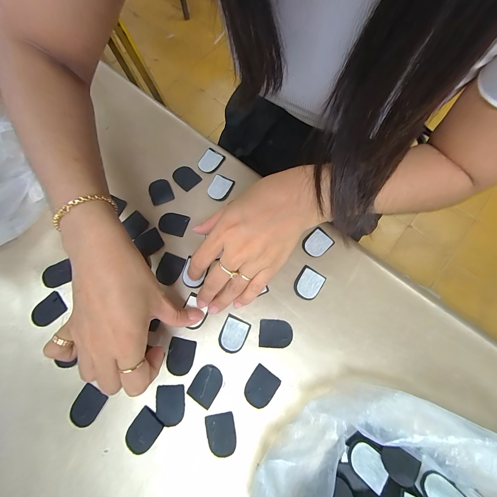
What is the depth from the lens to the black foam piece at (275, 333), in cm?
25.1
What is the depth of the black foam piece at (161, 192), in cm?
30.3
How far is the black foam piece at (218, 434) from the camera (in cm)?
22.5
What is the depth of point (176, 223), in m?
0.288
